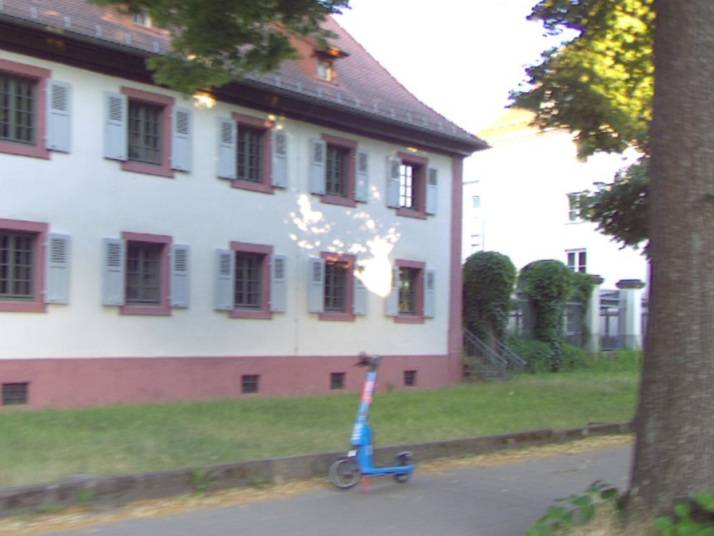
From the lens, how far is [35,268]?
15.0 m

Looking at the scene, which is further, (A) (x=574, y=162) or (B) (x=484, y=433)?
(A) (x=574, y=162)

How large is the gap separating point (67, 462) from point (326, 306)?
14.4 meters

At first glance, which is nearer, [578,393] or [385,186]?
[578,393]

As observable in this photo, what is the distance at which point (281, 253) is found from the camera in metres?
19.9

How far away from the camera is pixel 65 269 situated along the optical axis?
50.2 ft

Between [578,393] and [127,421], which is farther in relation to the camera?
[578,393]

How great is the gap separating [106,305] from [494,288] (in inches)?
555

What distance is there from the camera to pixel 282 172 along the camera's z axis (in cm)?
2001

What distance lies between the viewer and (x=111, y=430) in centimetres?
937

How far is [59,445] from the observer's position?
8088mm

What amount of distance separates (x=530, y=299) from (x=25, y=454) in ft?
77.0

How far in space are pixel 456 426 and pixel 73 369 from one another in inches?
313

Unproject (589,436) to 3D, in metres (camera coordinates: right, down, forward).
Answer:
(3.14, 2.26, 11.72)

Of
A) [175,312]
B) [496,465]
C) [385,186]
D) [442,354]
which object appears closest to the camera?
[496,465]

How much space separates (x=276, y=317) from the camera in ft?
64.6

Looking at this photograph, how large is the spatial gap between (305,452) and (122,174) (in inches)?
411

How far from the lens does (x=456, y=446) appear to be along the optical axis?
9568 mm

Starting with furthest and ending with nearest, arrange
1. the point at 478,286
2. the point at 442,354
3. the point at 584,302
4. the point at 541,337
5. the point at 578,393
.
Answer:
the point at 584,302, the point at 541,337, the point at 478,286, the point at 442,354, the point at 578,393

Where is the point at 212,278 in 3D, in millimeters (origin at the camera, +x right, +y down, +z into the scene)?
(-3327, 218, 18192)

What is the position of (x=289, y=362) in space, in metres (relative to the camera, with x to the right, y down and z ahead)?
(-1.68, 2.26, 19.89)

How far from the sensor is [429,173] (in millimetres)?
24450

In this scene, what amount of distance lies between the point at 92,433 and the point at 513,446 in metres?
5.24
